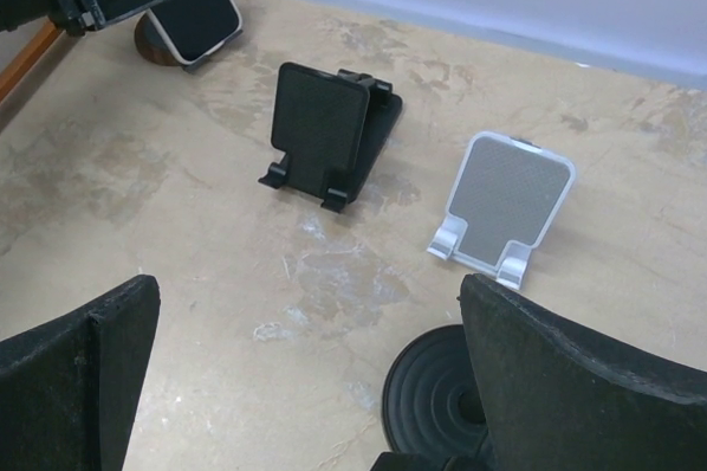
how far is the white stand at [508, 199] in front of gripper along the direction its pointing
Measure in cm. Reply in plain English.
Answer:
The remaining forward travel before the fingers are even with the white stand at [508, 199] is 14.1 cm.
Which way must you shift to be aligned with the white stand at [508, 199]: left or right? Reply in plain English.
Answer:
With the gripper as reference, the white stand at [508, 199] sits to the right.
